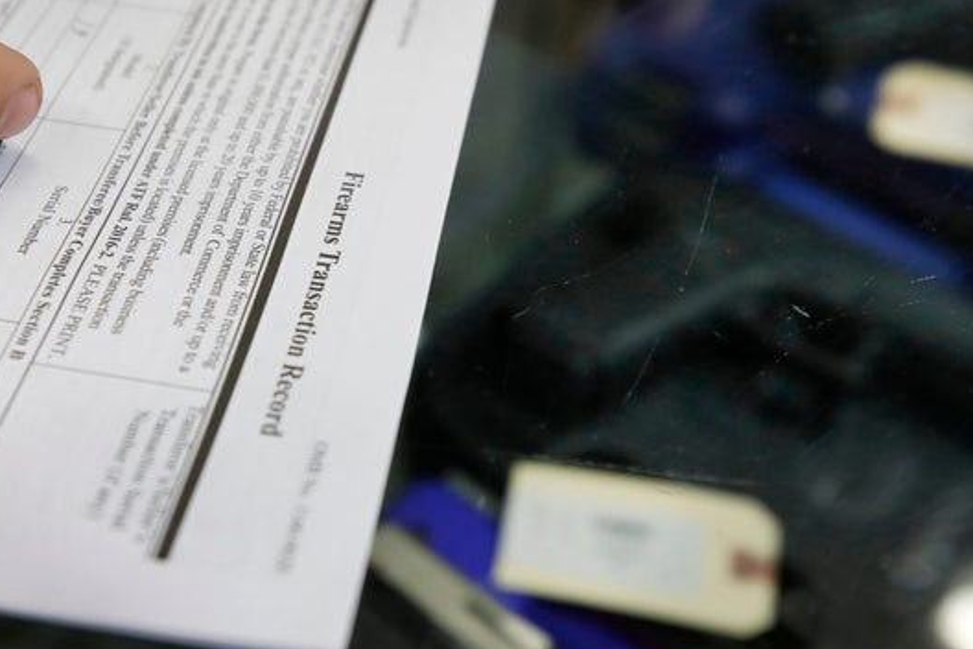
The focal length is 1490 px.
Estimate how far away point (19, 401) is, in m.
0.360
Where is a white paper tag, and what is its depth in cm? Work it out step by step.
Pixel: (638, 548)
Opposite edges: (505, 519), (774, 578)
Apparent size = sqrt((774 - 505)^2 + (578 - 519)^2) = 275 px
Physical size: about 6.7 cm
Depth = focal length * physical size / apparent size = 1490 * 6.7 / 275 = 36.3 cm
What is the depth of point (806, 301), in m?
0.415
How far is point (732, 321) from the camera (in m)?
0.408
